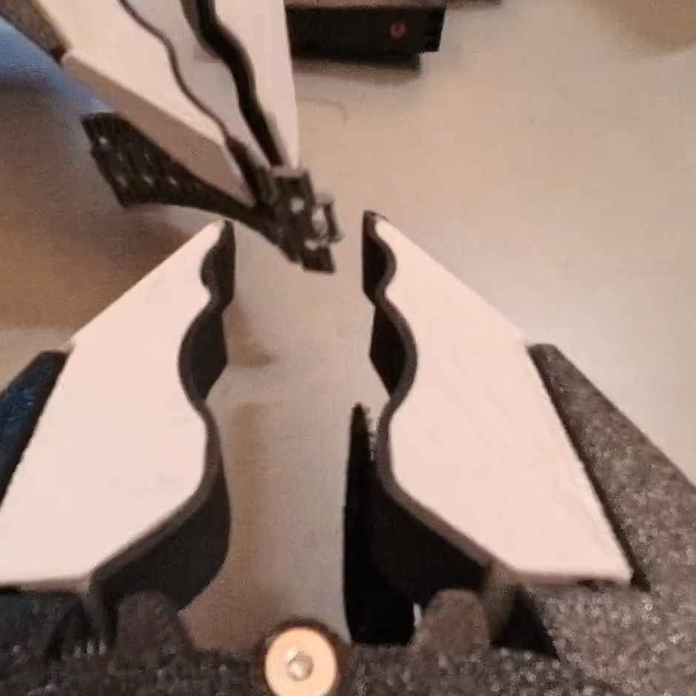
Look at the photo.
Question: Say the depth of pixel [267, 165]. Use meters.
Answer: about 0.164 meters

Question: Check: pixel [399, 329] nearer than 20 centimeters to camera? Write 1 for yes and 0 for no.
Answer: 1

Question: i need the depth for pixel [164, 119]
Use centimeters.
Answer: about 15.0 centimeters

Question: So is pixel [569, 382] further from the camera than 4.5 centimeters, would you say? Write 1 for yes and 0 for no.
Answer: 1

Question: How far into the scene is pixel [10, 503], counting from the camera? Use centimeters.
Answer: about 7.0 centimeters

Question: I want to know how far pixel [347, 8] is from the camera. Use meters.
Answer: about 0.252 meters

